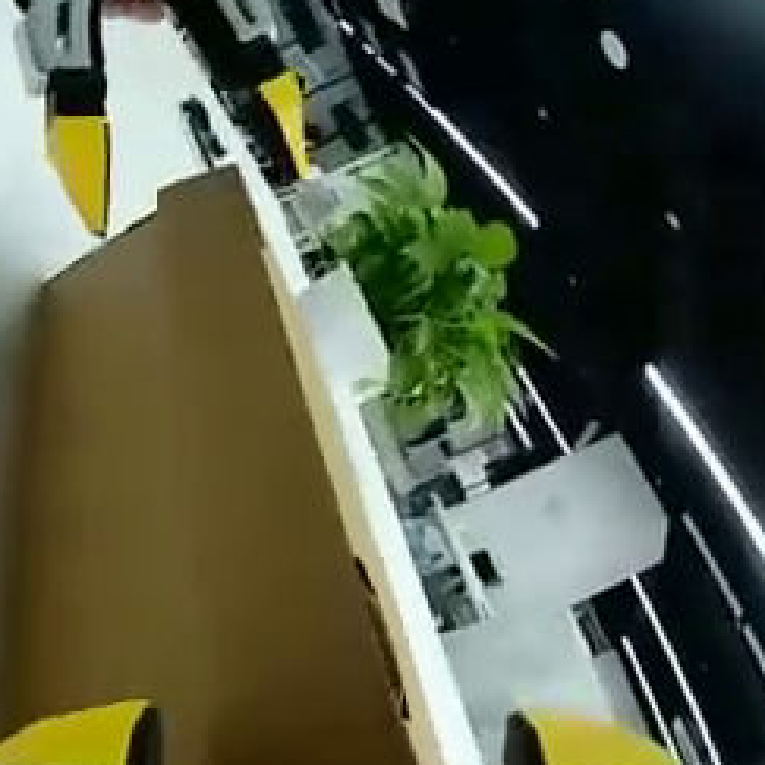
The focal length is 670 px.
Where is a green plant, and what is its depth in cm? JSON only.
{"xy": [429, 266], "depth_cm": 77.1}
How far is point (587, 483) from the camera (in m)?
5.596
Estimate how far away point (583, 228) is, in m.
4.370
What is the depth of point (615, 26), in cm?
270.6
